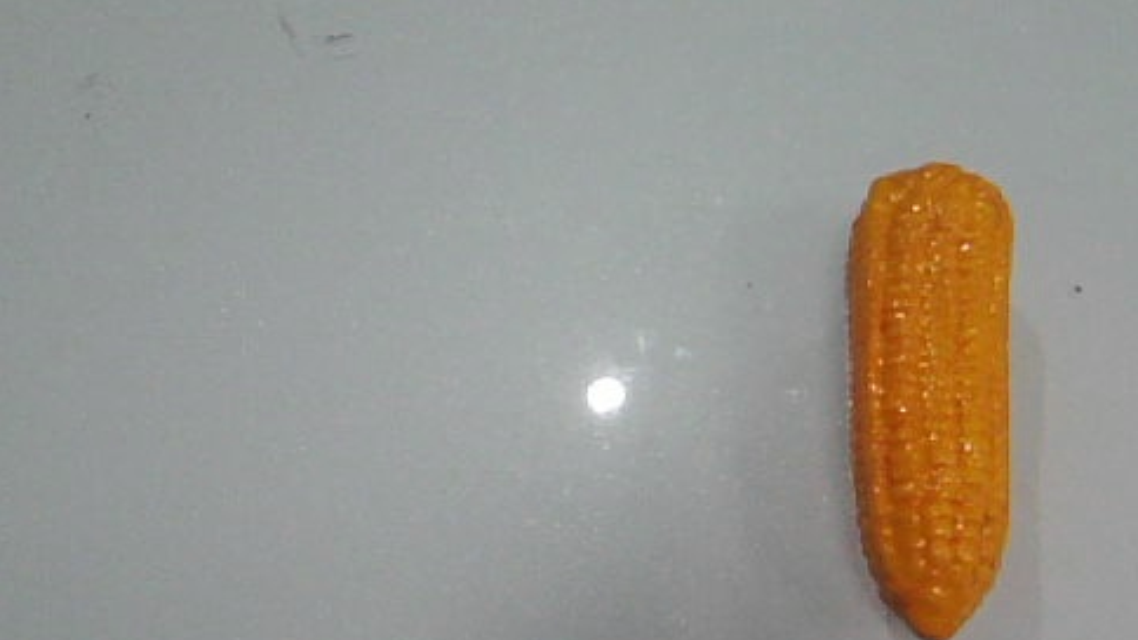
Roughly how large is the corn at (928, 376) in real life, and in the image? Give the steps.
Real size ≈ 13.0 cm
Edge pixels: (924, 638), (932, 165)
Size in pixels = √((932 − 924)² + (638 − 165)²) = 473 px
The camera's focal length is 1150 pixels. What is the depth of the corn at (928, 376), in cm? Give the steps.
Distance from the camera = focal length × real size / size in pixels = 1150 × 13.0 / 473 = 31.6 cm
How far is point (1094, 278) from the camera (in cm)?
34.9
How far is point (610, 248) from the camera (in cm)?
36.8
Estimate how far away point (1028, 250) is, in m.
0.355
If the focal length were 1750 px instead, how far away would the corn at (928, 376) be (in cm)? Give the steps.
Distance from the camera = focal length × real size / size in pixels = 1750 × 13.0 / 473 = 48.1 cm
